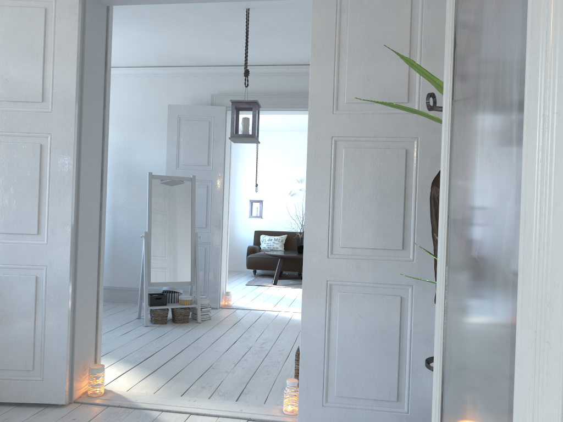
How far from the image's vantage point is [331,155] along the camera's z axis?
2428 mm

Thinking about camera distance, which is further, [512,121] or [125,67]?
[125,67]

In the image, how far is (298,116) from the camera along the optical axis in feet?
27.1

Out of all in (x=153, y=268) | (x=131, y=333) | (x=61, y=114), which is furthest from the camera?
(x=153, y=268)

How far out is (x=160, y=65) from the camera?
5.70m

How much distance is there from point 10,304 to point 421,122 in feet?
7.74

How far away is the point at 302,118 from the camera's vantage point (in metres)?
8.42

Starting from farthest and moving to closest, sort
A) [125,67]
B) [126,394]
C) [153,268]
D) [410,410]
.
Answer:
[125,67], [153,268], [126,394], [410,410]

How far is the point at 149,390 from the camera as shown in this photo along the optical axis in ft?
9.70

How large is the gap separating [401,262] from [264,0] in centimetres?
167

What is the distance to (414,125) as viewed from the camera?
7.77 feet

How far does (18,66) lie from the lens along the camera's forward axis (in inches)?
104

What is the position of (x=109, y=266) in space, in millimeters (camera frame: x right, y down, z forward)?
(-2096, 563, 5927)

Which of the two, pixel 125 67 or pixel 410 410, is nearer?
pixel 410 410

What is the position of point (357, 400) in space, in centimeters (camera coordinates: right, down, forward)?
(37, 89, 241)

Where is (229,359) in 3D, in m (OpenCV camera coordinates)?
(-0.39, 1.05, 3.68)

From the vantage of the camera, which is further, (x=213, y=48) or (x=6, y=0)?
(x=213, y=48)

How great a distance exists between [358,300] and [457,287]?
747 mm

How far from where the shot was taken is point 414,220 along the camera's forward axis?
237cm

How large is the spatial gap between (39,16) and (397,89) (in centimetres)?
195

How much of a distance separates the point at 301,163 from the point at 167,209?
5.00 metres

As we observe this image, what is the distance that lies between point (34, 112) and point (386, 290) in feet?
6.85

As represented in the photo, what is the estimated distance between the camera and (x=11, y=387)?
2.64 meters
